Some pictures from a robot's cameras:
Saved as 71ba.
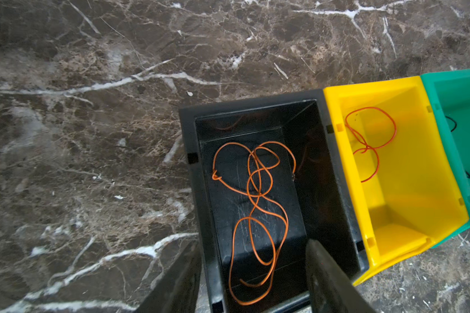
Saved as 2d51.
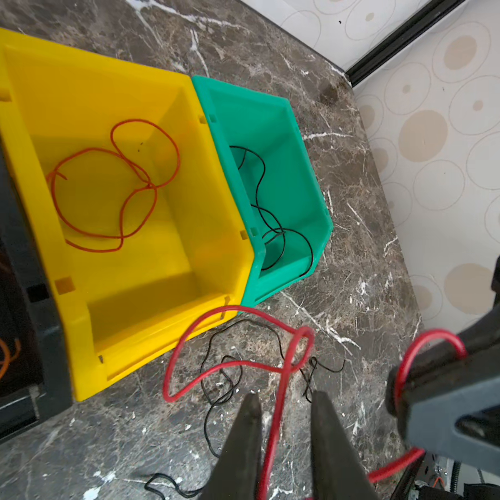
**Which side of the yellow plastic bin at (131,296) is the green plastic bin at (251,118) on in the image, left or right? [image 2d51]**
Right

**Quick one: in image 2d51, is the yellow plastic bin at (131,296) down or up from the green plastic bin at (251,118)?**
Down

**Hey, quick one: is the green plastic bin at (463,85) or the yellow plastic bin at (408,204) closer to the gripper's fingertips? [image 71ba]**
The yellow plastic bin

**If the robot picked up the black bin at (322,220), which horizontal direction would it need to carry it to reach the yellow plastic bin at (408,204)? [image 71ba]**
Right

